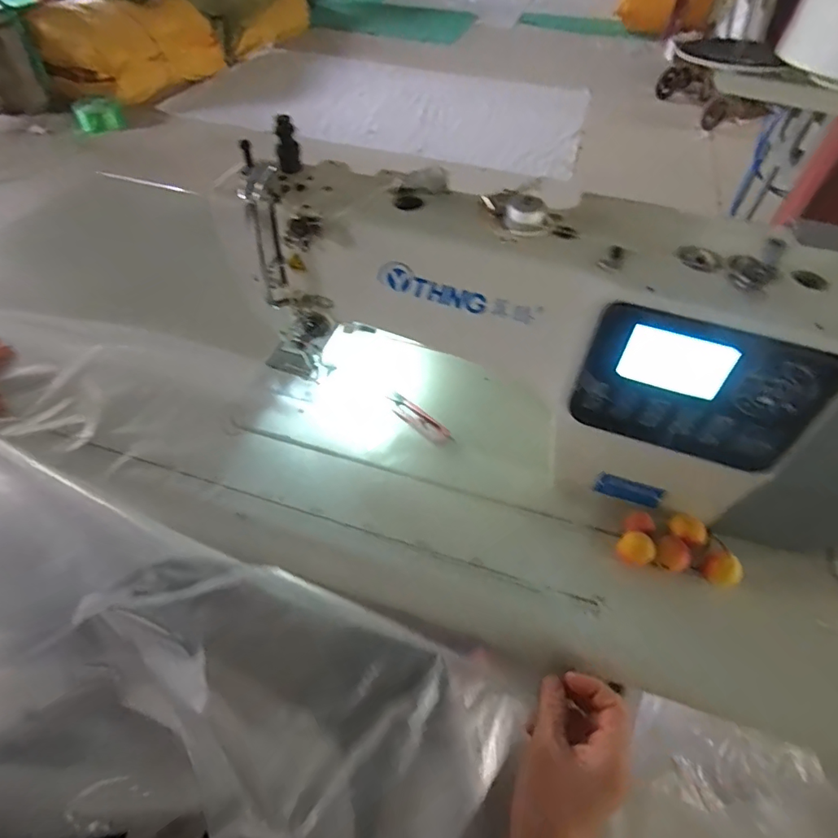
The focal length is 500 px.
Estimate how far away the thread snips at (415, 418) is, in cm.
52.7
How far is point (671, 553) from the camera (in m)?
0.418
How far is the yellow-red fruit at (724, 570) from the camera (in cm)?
41.8
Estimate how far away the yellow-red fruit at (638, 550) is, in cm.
42.9
